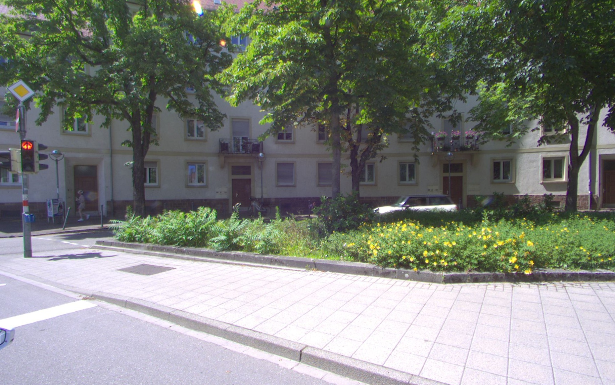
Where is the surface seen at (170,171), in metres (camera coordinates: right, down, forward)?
(-9.13, -1.35, 21.92)

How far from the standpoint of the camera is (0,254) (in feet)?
30.0

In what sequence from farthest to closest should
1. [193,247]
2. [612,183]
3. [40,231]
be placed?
[612,183] → [40,231] → [193,247]

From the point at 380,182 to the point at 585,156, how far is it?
11765mm

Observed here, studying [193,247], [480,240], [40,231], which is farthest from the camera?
[40,231]

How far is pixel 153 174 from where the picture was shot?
22.1m

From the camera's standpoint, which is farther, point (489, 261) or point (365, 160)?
point (365, 160)

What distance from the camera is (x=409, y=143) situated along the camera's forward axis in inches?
952

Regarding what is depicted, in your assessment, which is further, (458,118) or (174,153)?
(174,153)

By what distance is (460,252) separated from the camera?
5042 millimetres

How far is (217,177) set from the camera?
22935 millimetres

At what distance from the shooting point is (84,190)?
1847cm

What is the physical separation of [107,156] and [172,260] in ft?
53.4

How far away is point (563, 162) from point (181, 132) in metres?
25.4

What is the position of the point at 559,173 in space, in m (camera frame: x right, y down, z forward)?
(17.06, -1.23, 22.38)

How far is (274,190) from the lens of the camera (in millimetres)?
23868

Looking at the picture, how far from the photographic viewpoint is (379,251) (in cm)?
552

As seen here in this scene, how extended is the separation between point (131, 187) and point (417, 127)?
725 inches

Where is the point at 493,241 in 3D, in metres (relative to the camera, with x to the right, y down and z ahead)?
(2.91, 0.74, 5.14)

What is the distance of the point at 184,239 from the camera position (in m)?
8.33

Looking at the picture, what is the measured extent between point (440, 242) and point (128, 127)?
839 inches

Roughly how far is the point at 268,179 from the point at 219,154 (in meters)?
3.81

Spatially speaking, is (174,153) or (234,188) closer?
(174,153)
